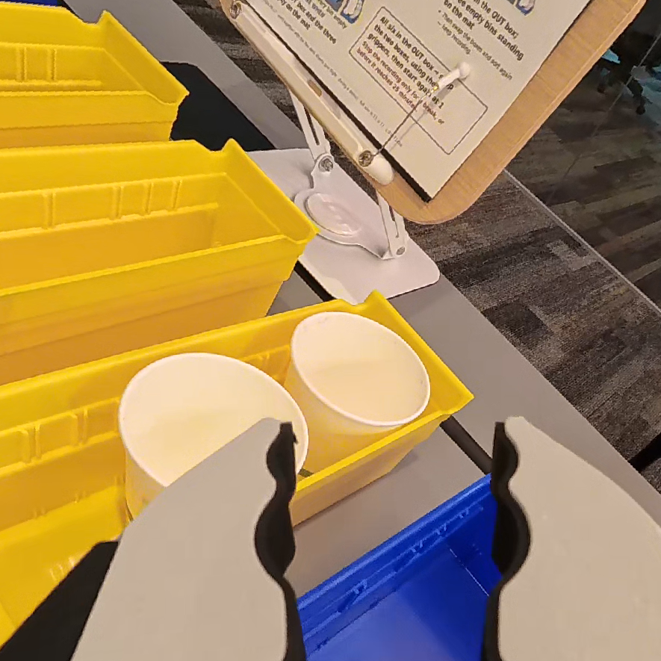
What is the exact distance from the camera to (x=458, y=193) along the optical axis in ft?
1.52

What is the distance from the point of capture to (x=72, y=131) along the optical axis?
1.617 feet

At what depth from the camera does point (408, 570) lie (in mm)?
362

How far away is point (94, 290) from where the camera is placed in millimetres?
363

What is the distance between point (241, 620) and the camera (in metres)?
0.07

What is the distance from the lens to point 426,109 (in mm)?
482

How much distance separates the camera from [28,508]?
0.34 metres

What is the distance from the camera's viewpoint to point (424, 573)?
0.40 meters
